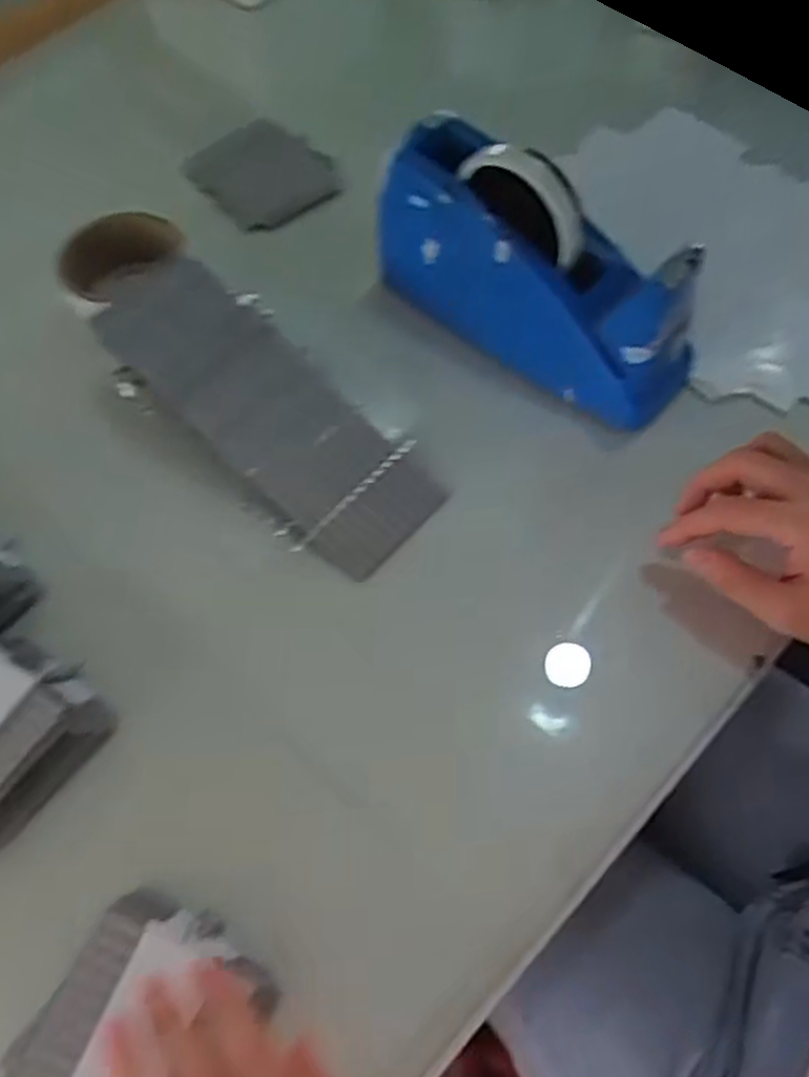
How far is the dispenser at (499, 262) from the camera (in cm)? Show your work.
Opposite edges: (383, 182), (692, 362)
Physical size ≈ 21.9 cm
Size in the image = √((692 - 383)² + (362 - 182)²) = 358 px
Focal length ≈ 830 px
Distance from the camera = focal length × physical size / size in the image = 830 × 21.9 / 358 = 50.8 cm
